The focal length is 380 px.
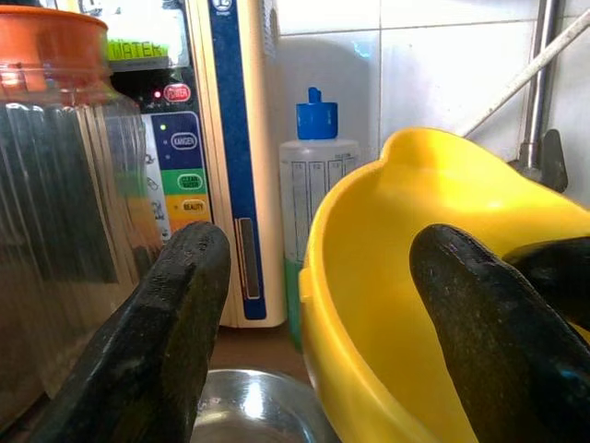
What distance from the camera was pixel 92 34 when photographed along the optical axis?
0.208 m

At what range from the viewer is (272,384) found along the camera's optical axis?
238mm

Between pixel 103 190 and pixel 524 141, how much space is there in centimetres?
42.4

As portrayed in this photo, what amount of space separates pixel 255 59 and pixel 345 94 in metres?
0.200

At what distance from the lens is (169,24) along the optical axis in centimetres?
24.0

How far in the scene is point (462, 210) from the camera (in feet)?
0.521

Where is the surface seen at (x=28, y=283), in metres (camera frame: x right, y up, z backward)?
(-0.167, -0.039, -0.227)

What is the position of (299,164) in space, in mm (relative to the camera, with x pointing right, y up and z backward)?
(2, 40, -260)

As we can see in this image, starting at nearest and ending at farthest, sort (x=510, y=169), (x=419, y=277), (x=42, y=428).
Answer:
1. (x=42, y=428)
2. (x=419, y=277)
3. (x=510, y=169)

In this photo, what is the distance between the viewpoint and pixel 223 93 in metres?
0.251

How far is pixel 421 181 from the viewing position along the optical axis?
162 millimetres

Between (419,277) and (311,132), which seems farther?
(311,132)

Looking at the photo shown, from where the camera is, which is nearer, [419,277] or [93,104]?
[419,277]

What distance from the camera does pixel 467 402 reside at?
0.247 feet

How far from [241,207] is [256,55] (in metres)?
0.105

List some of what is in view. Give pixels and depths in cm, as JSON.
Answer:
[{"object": "bowl", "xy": [434, 212], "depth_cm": 15.9}]

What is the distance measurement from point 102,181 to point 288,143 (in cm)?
12.5

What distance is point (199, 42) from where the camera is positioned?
0.242m
